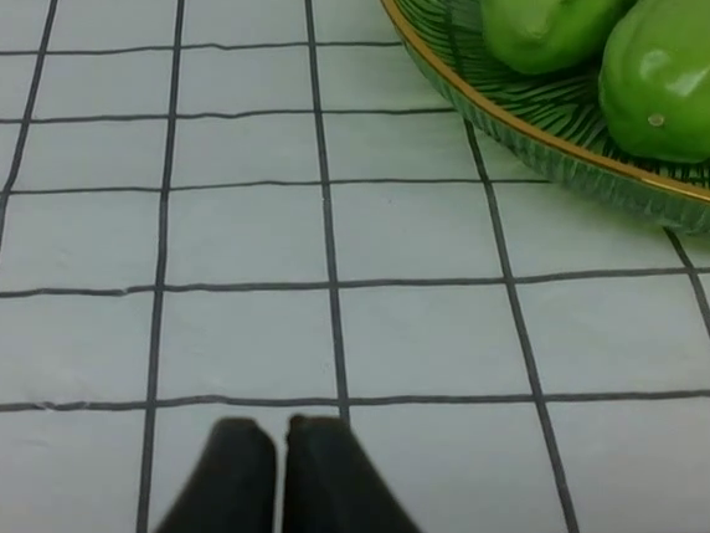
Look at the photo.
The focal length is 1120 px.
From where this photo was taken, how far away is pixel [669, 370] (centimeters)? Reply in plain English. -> Looks like 29.2 cm.
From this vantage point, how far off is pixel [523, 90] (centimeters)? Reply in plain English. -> Looks like 36.8 cm.
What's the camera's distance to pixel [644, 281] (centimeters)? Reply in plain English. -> Roughly 31.4 cm from the viewpoint.
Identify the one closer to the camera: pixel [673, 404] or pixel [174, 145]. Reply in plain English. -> Pixel [673, 404] is closer to the camera.
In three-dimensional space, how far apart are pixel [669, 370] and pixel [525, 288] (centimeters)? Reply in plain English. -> About 4.2 cm, straight-line.
